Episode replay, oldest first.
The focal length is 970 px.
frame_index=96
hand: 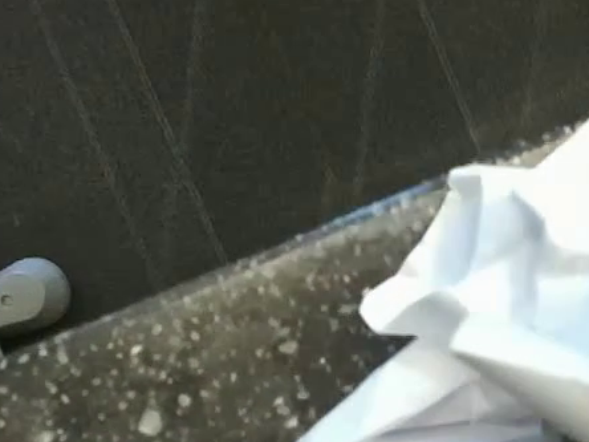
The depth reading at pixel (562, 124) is 102.6 cm.
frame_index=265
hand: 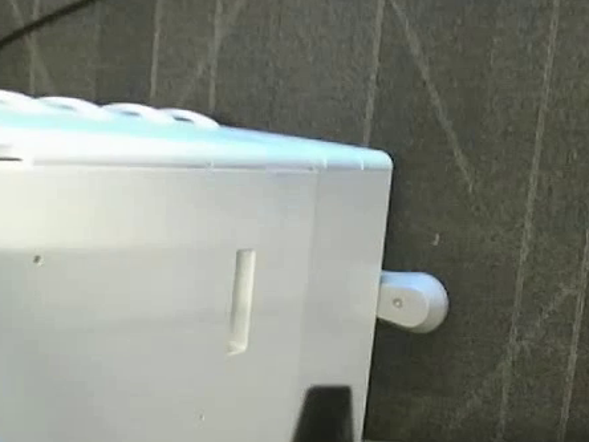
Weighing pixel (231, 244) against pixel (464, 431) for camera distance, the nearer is pixel (231, 244).
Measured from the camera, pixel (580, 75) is 114.9 cm away.
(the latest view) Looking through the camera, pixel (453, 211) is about 123.6 cm away.
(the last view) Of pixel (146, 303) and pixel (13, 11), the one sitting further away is pixel (13, 11).
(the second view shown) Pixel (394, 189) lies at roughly 127.6 cm from the camera.
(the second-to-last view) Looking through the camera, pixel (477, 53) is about 104.0 cm away.
